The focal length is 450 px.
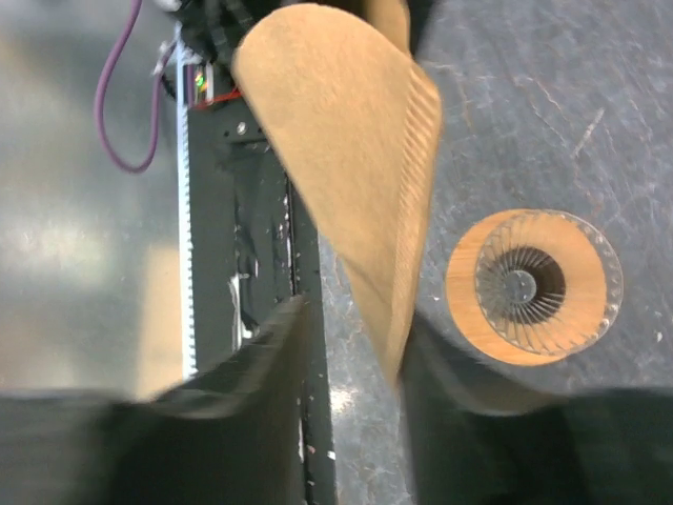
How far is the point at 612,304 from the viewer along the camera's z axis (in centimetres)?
31.5

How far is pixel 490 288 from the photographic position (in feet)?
1.109

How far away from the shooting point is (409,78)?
10.4cm

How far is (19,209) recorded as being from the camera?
55.7 cm

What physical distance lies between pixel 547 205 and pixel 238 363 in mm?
474

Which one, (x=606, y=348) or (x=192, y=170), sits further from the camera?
(x=192, y=170)

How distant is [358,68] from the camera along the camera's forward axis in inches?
4.03

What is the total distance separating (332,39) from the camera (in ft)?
0.325

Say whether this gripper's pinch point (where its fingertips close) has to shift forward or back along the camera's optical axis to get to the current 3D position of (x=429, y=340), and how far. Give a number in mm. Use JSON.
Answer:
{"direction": "back", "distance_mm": 46}

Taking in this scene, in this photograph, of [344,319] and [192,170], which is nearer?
[344,319]

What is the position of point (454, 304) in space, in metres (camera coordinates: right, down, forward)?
(0.091, 0.040, 0.343)

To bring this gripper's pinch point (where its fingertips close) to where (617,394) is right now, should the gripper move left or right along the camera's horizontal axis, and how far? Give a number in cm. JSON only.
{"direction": "right", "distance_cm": 1.7}

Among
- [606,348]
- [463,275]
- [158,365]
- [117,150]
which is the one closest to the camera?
[463,275]

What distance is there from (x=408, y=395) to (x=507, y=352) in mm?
240

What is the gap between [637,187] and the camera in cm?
47.8

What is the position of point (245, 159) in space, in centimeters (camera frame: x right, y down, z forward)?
(-10.5, -10.8, 53.1)

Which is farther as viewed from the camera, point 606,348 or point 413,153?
point 606,348

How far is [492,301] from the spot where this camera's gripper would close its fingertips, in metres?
0.220

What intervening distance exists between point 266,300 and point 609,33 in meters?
0.497

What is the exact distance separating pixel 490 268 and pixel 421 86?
0.851 feet

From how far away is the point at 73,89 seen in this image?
1.873 feet

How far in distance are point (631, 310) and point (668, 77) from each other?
0.268m

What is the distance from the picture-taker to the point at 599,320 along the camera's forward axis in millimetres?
327

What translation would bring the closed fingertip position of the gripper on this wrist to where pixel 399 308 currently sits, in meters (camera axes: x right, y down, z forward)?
(0.011, -0.004, -0.034)

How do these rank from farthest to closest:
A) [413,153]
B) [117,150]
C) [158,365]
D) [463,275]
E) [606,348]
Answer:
[117,150], [158,365], [606,348], [463,275], [413,153]

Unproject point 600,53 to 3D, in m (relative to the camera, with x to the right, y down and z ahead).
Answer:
(0.303, -0.229, 0.502)

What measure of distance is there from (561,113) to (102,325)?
0.573 meters
